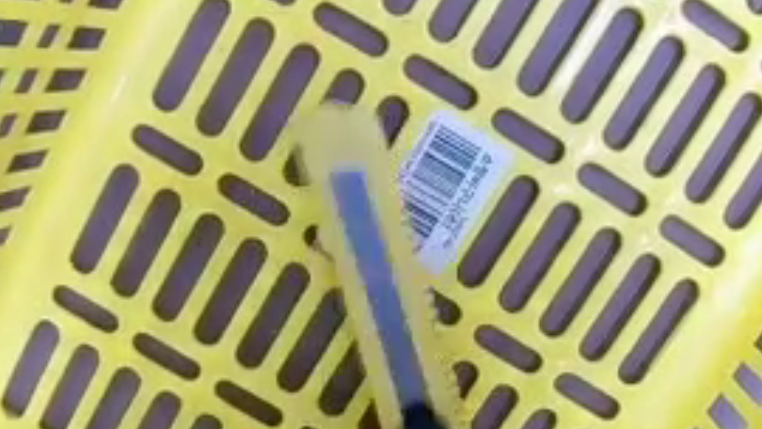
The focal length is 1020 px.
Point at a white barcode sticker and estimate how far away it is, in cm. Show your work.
Position in the image: (455, 167)
Opposite edges: (416, 238), (477, 130)
Size in pixels = √((477 - 416)² + (238 - 130)²) = 124 px
Physical size ≈ 3.4 cm
Distance = focal length × physical size / size in pixels = 1020 × 3.4 / 124 = 28.0 cm
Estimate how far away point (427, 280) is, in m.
0.278
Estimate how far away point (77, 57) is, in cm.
24.6
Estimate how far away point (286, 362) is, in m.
0.292
